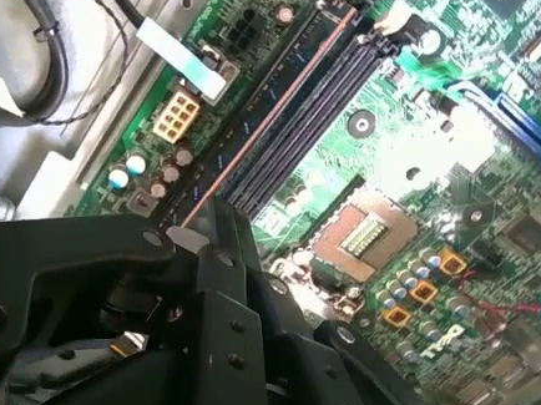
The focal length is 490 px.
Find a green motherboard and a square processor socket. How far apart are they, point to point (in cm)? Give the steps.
Green motherboard: at (421, 227), depth ≈ 22.7 cm
Square processor socket: at (369, 228), depth ≈ 22.8 cm
Offset across the image ≈ 2.4 cm
Depth offset = 22.8 − 22.7 = 0.1 cm
Straight-line distance = √(offset across the image² + depth offset²) = √(2.4² + 0.1²) = 2.4 cm
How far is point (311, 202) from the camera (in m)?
0.222
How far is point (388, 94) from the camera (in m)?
0.199
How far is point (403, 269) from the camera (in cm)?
24.0
